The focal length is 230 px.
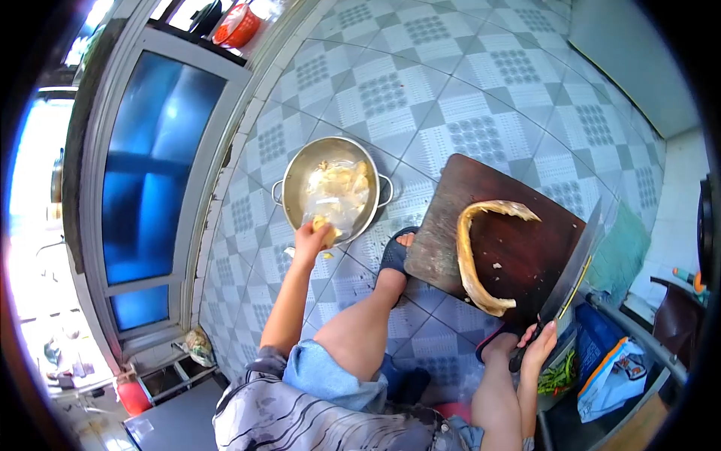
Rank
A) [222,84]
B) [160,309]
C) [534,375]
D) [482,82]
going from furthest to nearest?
1. [160,309]
2. [222,84]
3. [482,82]
4. [534,375]

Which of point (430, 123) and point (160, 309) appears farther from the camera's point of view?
point (160, 309)

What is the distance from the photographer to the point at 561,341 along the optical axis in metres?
0.441

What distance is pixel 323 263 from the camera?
71.4cm

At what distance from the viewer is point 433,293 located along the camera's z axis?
604 millimetres

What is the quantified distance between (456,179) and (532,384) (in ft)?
1.388

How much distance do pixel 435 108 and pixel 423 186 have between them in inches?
8.98

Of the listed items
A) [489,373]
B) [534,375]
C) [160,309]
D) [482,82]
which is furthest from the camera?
[160,309]

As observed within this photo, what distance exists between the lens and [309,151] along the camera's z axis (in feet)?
2.065

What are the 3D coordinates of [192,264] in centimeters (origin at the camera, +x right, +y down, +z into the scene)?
(-84.6, 16.1, 90.1)

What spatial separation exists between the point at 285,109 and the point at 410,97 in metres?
0.455

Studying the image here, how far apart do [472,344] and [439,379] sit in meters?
0.178

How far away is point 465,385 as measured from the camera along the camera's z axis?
547 millimetres

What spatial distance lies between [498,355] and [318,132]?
2.668ft

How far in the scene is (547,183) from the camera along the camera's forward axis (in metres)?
0.462

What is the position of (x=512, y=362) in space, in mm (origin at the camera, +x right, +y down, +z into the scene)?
(311, 275, 357)

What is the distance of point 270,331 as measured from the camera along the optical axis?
0.389 metres

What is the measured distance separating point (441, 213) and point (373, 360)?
0.284 metres

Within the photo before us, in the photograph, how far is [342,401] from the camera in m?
0.204

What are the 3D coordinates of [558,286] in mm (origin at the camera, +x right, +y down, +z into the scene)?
(352, 98, 300)

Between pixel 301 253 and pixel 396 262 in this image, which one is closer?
pixel 301 253

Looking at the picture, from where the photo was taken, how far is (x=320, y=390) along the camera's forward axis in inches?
8.09

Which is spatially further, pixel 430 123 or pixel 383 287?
pixel 430 123
